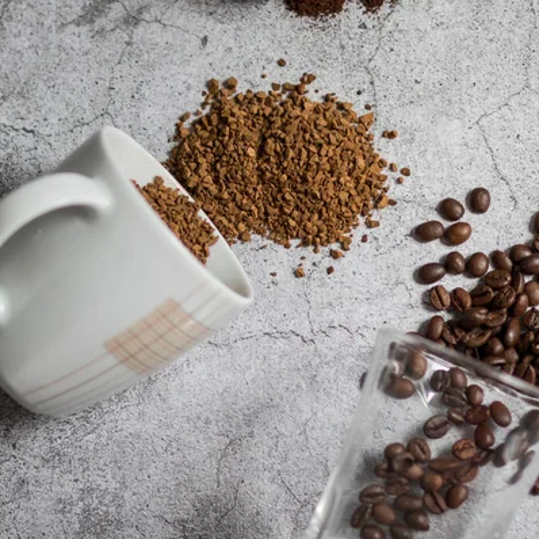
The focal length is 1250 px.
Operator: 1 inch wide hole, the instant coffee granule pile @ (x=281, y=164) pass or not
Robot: no
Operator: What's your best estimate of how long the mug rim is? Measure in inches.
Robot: It comes to about 3.1 inches.
